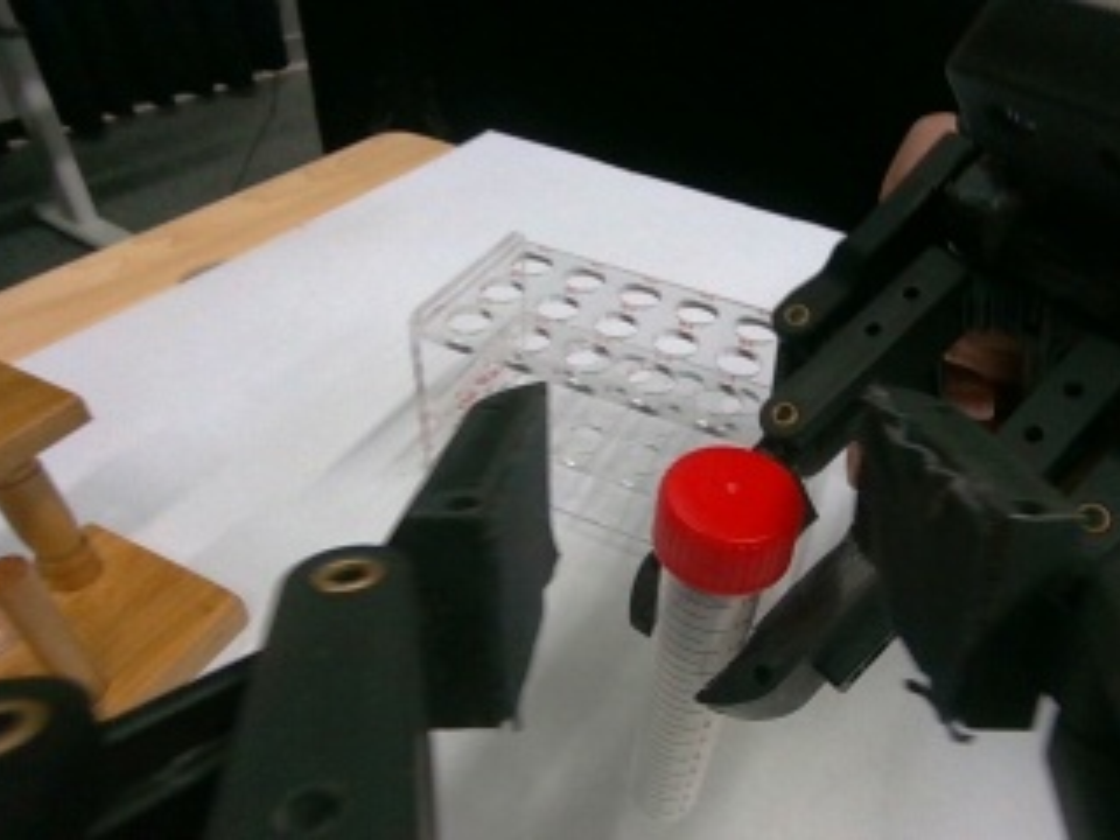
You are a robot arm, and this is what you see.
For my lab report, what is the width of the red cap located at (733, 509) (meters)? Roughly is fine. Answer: About 0.02 m.
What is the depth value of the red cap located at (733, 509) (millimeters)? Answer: Approximately 107 mm.
